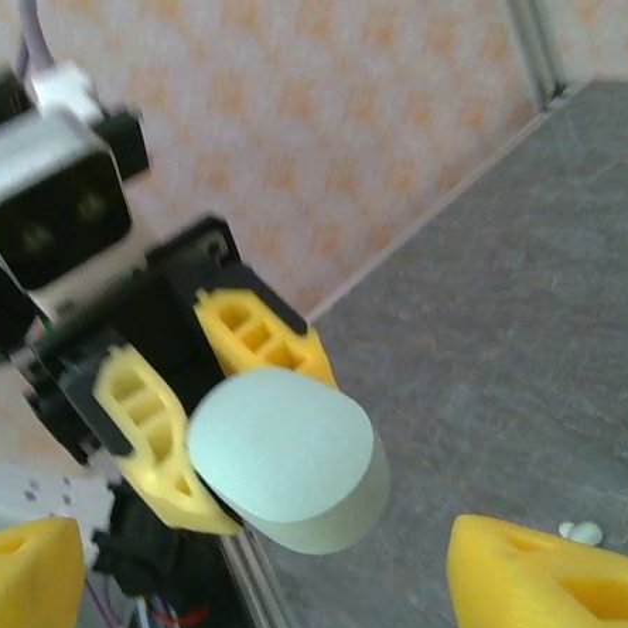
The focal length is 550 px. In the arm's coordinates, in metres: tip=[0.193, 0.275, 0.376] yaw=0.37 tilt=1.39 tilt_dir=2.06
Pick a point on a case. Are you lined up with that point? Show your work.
Case: at (286, 456)
Spot straight below the gripper: below the image
Gap right in the image ≈ -0.009 m
Gap up in the image ≈ 0.039 m
Image right, in the arm's axes = (cos(yaw), sin(yaw)) = (cos(0.37), sin(0.37)) = (0.932, 0.362)
Image up, in the arm's axes = (-sin(yaw), cos(yaw)) = (-0.362, 0.932)
Move = gap right · image right + gap up · image up = -0.009 · (0.932, 0.362) + 0.039 · (-0.362, 0.932) = (-0.023, 0.033) m
New position = tip + move = (0.193, 0.275) + (-0.023, 0.033) = (0.170, 0.308) m
Distance to move = √((-0.023)² + 0.033²) = 0.040 m
Lined up (within 0.02 m)? 0.040 ≥ 0.02, so no
